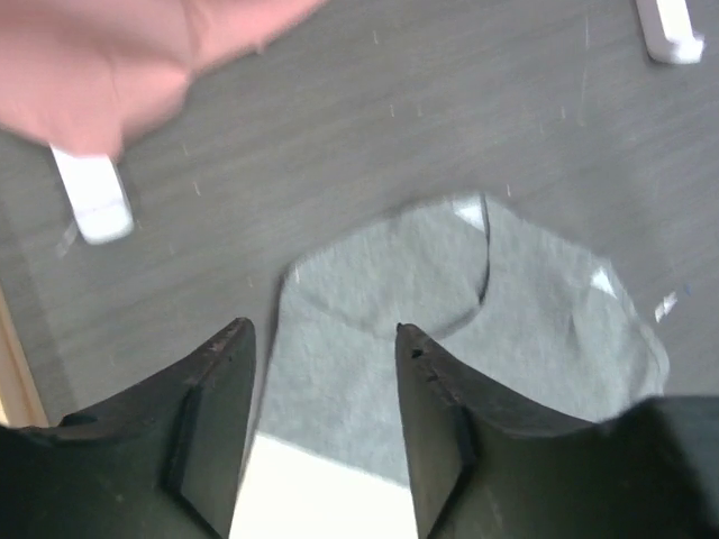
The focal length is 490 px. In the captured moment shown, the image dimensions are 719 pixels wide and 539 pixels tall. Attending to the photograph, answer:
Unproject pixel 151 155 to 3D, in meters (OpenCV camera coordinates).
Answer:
(-0.134, -0.073, 0.304)

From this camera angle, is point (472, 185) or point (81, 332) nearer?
point (81, 332)

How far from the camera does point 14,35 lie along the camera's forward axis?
0.766ft

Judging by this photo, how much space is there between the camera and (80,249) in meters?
0.29

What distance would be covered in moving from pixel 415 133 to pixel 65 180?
0.768 feet

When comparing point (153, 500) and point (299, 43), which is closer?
point (153, 500)

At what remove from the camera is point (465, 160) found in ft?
1.22

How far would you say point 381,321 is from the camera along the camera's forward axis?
33.6 cm

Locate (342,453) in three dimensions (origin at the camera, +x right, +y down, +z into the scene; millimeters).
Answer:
(-12, 121, 318)

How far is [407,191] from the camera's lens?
0.35 meters

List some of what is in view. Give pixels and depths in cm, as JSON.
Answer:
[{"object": "grey underwear", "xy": [540, 303], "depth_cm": 37.4}]

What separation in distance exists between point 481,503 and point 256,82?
321 millimetres

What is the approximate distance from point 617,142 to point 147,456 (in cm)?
44.7

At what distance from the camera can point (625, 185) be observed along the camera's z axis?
0.41 m

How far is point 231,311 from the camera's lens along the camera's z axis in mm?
308

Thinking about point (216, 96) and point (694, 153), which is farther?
point (694, 153)

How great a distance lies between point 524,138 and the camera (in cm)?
38.8

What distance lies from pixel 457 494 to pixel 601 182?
1.277ft
